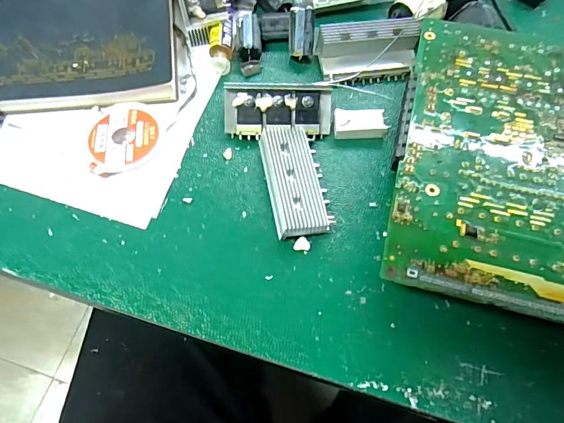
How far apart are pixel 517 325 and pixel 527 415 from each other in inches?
1.81

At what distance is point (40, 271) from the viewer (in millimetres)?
237

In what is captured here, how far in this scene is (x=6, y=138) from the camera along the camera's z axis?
27.3 cm

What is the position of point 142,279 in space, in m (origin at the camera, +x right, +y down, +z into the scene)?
(-0.079, 0.039, 0.237)

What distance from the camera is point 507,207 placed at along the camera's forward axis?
0.736ft

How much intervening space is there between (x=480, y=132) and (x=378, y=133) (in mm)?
62

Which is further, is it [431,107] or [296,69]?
[296,69]

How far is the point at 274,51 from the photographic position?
0.32 m

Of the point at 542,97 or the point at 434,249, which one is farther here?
the point at 542,97

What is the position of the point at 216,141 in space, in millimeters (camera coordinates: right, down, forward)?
(-44, -46, 280)

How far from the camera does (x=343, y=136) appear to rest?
28.1cm

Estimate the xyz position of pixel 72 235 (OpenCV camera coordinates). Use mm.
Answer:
(-123, 14, 247)

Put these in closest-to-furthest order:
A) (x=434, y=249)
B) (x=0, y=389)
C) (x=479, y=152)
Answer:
(x=434, y=249), (x=479, y=152), (x=0, y=389)

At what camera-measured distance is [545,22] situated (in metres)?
0.34

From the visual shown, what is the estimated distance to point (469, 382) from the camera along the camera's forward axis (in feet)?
0.73

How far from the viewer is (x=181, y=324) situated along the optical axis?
229 mm

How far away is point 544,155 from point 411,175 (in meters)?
0.08

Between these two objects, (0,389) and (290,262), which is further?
(0,389)

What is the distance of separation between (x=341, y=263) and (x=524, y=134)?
0.13 m

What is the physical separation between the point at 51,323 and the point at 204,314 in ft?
2.90

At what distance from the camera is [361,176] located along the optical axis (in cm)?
27.4

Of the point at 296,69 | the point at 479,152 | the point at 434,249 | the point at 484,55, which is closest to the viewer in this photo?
the point at 434,249

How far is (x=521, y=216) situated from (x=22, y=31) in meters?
0.34
